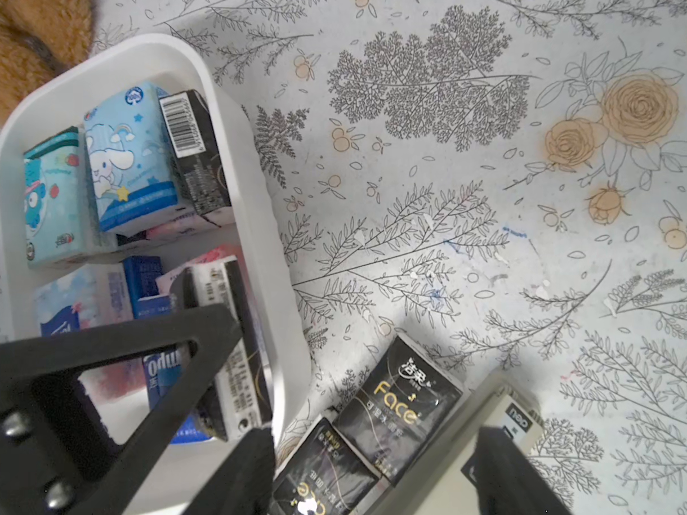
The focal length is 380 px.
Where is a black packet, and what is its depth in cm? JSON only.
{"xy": [396, 412], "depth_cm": 20.9}
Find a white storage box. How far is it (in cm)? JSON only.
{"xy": [156, 58], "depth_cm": 22.8}
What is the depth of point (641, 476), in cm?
20.0
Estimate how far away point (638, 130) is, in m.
0.217
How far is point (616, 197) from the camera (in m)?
0.216
